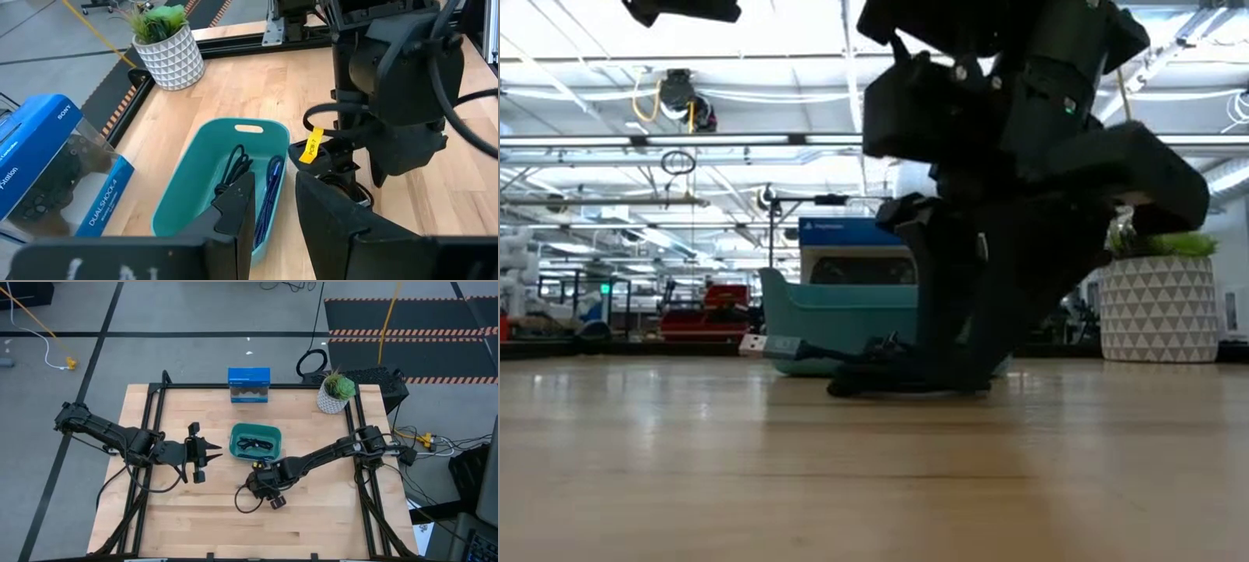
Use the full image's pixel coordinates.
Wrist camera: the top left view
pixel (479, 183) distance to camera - 34 cm
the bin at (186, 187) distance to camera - 38 cm
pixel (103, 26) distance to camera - 356 cm
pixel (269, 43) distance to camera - 65 cm
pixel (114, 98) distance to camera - 228 cm
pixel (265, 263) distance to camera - 34 cm
